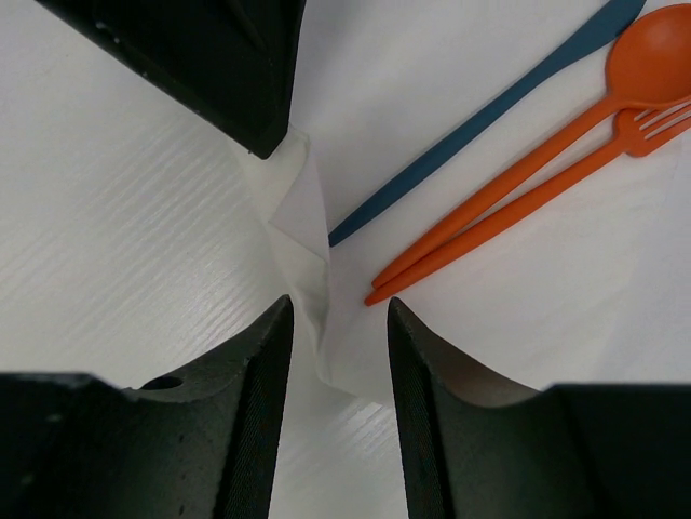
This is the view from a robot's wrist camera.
Q1. Estimate depth: the point at (x=300, y=131). Answer in centimeters.
A1. 17.0cm

Q2. Depth of the point at (x=212, y=313) from the viewer? Answer in centimeters.
A2. 16.9cm

Q3. I need to know: is the point at (x=152, y=233) over 8cm from the camera? Write 1 for yes and 0 for no.
A3. 1

